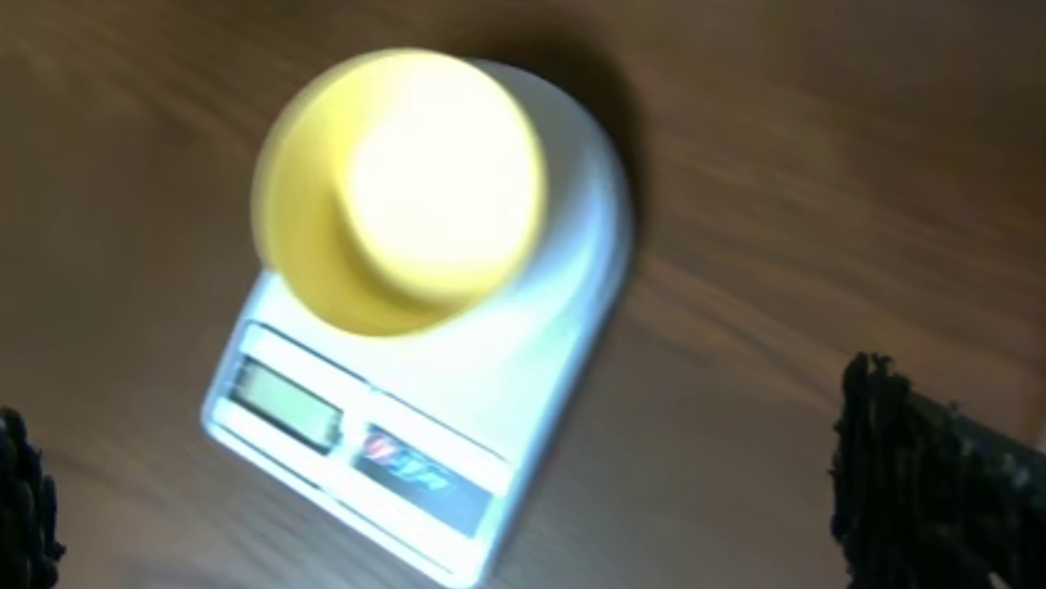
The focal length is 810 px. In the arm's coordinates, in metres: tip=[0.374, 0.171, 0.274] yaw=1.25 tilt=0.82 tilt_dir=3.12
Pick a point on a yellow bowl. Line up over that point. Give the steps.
Yellow bowl: pixel (399, 179)
Spot straight below the gripper: (613, 472)
Gap right in the image ≈ -0.083 m
Gap up in the image ≈ 0.125 m
Image right, in the arm's axes = (cos(yaw), sin(yaw)) = (cos(1.25), sin(1.25)) = (0.315, 0.949)
Image up, in the arm's axes = (-sin(yaw), cos(yaw)) = (-0.949, 0.315)
Move = gap right * image right + gap up * image up = -0.083 * (0.315, 0.949) + 0.125 * (-0.949, 0.315) = (-0.145, -0.039) m
New position = tip + move = (0.374, 0.171) + (-0.145, -0.039) = (0.229, 0.132) m
Distance to move = sqrt((-0.145)^2 + (-0.039)^2) = 0.150 m
Lined up before moving (within 0.02 m)? 0.150 >= 0.02, so no
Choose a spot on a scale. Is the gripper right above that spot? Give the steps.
Scale: pixel (399, 424)
Spot straight below the gripper: (613, 472)
Gap right in the image ≈ -0.091 m
Gap up in the image ≈ 0.020 m
Image right, in the arm's axes = (cos(yaw), sin(yaw)) = (cos(1.25), sin(1.25)) = (0.315, 0.949)
Image up, in the arm's axes = (-sin(yaw), cos(yaw)) = (-0.949, 0.315)
Move = gap right * image right + gap up * image up = -0.091 * (0.315, 0.949) + 0.020 * (-0.949, 0.315) = (-0.048, -0.080) m
New position = tip + move = (0.374, 0.171) + (-0.048, -0.080) = (0.326, 0.091) m
Distance to move = sqrt((-0.048)^2 + (-0.080)^2) = 0.093 m
Lined up (within 0.02 m)? 0.093 >= 0.02, so no
